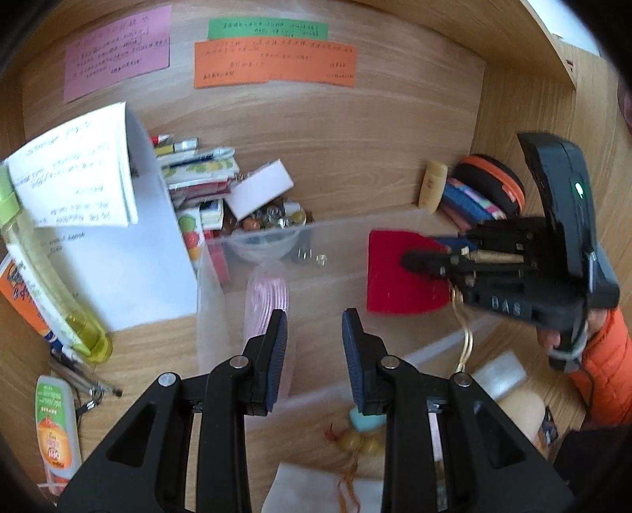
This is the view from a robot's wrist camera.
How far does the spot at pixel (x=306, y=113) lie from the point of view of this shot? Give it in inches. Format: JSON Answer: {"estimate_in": 10.7}
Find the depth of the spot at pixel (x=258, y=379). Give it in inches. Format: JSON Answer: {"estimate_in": 2.9}
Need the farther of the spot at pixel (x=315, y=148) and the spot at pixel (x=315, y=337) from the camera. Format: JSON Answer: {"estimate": "spot at pixel (x=315, y=148)"}
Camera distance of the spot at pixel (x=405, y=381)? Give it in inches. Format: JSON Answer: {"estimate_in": 2.6}
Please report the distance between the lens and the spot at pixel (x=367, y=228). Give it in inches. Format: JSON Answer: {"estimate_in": 10.0}
